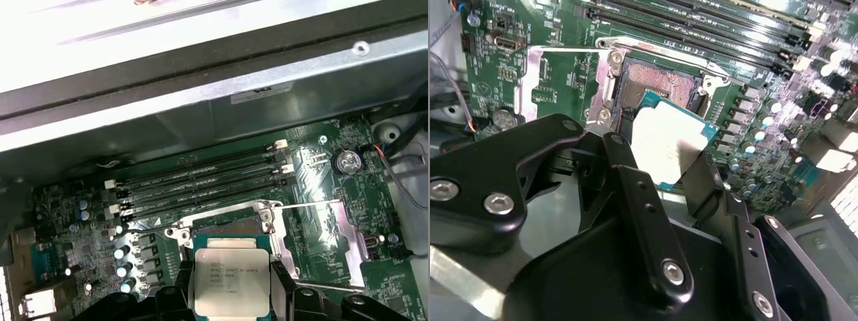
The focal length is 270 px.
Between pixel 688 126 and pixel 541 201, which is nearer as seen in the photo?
pixel 688 126

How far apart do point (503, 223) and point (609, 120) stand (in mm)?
161

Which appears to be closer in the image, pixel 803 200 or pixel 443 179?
pixel 443 179

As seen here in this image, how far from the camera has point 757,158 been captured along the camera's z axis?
240mm

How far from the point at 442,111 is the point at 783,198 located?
1.087 feet

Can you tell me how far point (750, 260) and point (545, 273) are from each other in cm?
6.0

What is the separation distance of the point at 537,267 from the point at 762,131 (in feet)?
0.671

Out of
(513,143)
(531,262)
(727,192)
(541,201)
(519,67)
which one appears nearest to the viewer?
(531,262)

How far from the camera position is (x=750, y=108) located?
0.205 m

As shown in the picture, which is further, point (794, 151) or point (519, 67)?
point (794, 151)

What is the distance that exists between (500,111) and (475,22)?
0.213 feet

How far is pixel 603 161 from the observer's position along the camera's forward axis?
10.7 centimetres

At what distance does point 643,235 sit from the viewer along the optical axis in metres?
0.069

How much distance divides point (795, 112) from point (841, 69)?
41mm

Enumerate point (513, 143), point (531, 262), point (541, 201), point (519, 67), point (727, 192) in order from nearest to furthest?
point (531, 262) → point (513, 143) → point (727, 192) → point (519, 67) → point (541, 201)

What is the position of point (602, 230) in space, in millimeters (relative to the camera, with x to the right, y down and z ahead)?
(-12, 20, 75)

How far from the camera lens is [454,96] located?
22.4 centimetres

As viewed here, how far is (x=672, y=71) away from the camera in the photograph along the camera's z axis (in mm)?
194

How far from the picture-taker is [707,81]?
196 mm

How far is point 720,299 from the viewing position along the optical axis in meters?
0.071

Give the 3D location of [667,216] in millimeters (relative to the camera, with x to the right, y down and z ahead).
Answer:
(7, 18, 81)

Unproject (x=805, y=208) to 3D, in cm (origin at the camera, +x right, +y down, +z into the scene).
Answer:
(14.8, 4.6, 24.0)

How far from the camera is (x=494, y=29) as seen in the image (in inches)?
7.07
